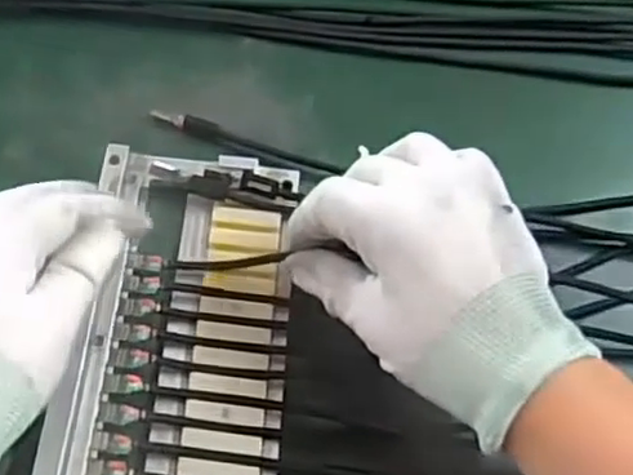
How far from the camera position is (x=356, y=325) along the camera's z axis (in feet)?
1.144

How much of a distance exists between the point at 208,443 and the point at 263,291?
0.074 metres

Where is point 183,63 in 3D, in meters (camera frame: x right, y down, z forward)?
(-0.077, -0.100, 0.463)

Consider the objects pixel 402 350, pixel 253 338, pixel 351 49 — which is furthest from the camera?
pixel 351 49

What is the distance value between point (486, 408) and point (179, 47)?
26.9cm

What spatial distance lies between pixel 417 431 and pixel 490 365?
75 millimetres

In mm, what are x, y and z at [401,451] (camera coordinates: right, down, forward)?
(32, 86, 369)

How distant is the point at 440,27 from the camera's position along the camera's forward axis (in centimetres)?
50.2

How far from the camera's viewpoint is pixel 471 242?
322 millimetres

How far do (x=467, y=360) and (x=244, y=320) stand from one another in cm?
11.6

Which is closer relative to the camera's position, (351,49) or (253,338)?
(253,338)

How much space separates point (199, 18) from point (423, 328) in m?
0.255

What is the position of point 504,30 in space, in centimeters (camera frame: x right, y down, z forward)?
(11.1, -12.7, 51.1)

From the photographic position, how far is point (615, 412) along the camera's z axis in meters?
0.315

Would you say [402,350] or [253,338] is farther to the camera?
[253,338]

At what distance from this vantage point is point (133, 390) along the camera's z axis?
1.203ft

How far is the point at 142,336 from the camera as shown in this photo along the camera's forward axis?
1.239ft

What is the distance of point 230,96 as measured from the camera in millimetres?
446

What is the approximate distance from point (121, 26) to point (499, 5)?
0.746 feet

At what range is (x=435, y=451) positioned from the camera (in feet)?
1.206

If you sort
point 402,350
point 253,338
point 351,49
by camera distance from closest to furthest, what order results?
point 402,350 → point 253,338 → point 351,49

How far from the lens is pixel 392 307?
1.067 feet
